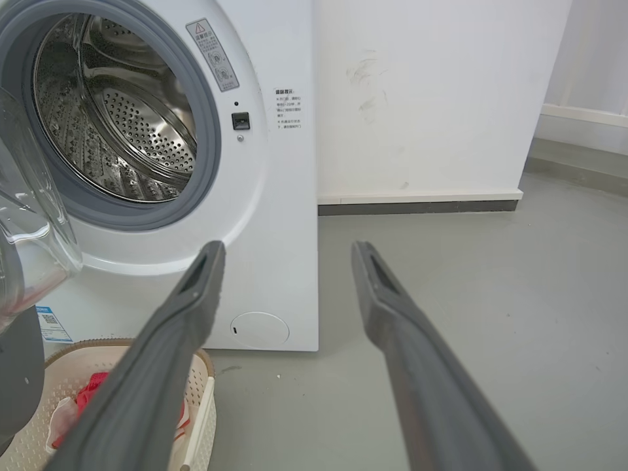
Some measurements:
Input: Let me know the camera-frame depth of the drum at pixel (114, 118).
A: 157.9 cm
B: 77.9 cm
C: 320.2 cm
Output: B
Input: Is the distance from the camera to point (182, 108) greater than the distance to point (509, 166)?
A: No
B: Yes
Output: A
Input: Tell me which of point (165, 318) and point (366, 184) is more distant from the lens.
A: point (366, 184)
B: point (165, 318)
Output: A
